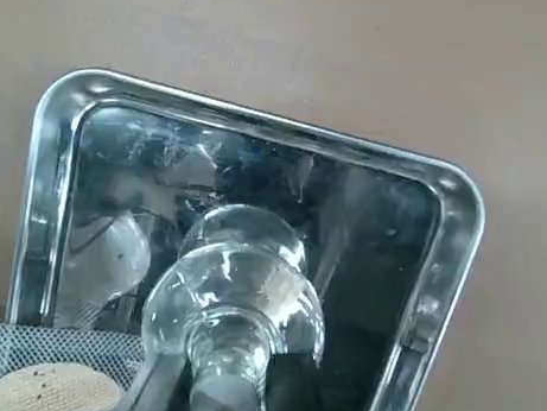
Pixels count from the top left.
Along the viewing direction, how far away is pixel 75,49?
21.2cm
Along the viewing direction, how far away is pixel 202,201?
22.6cm
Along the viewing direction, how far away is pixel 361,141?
21.1cm
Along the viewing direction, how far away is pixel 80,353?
22.6cm
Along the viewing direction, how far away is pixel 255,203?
22.6cm
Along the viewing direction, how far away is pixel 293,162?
22.3cm
